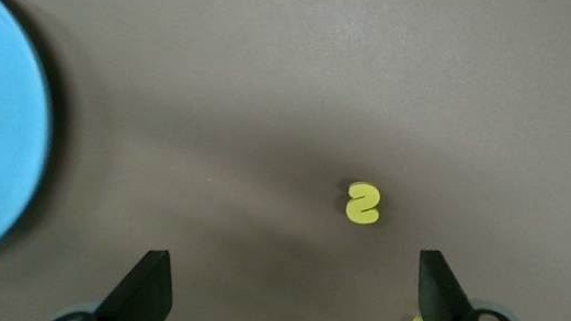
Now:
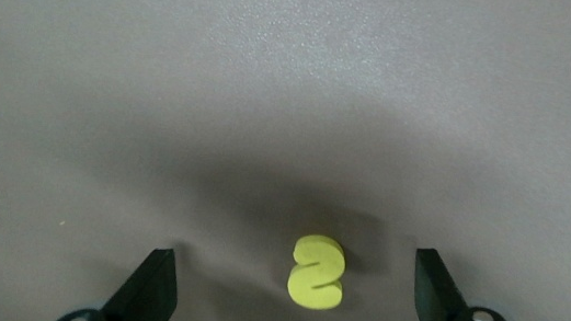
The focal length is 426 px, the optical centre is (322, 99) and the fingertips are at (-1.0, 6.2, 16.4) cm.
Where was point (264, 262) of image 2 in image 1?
[330, 198]
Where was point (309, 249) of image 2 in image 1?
[358, 189]
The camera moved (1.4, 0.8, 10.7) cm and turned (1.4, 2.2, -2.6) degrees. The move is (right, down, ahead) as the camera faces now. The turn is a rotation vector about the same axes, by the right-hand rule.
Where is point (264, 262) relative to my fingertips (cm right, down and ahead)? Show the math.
Same point in image 1: (330, 198)
Lens distortion: small
Without the rotation = (330, 198) rotated by (-1.4, -2.2, 2.6) degrees = (309, 209)
Parallax in y = 209 - 262 = -53 px
Pixels from centre = 209 - 99 = 110 px
Depth = (focal length × move down - pixels from centre × move ahead) / parallax = (426 × 0.8 - 110 × 10.7) / (-53) = (340.8 - 1177) / (-53) = -836.2 / (-53) = 15.8 cm
Right of the camera = (x - centre x) × depth / focal length = (264 - 322) × 15.8 / 426 = -2.2 cm
Down from the camera = (y - centre y) × depth / focal length = (262 - 99) × 15.8 / 426 = 6.0 cm
From the fingertips = (right, down, depth) - fingertips = (-2.2, 6.0, 15.8) - (-1.0, 6.2, 16.4) = (-1.2, -0.2, -0.6) cm
Is that point where the fingertips would close? yes
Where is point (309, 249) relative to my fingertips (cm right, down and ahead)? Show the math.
Same point in image 1: (358, 189)
Lens distortion: small
Without the rotation = (358, 189) rotated by (-1.4, -2.2, 2.6) degrees = (337, 201)
Parallax in y = 201 - 249 = -48 px
Pixels from centre = 201 - 99 = 102 px
Depth = (focal length × move down - pixels from centre × move ahead) / parallax = (426 × 0.8 - 102 × 10.7) / (-48) = (340.8 - 1091.4) / (-48) = -750.6 / (-48) = 15.6 cm
Right of the camera = (x - centre x) × depth / focal length = (309 - 322) × 15.6 / 426 = -0.5 cm
Down from the camera = (y - centre y) × depth / focal length = (249 - 99) × 15.6 / 426 = 5.5 cm
From the fingertips = (right, down, depth) - fingertips = (-0.5, 5.5, 15.6) - (-1.0, 6.2, 16.4) = (0.5, -0.7, -0.8) cm
Is that point where the fingertips would close? yes
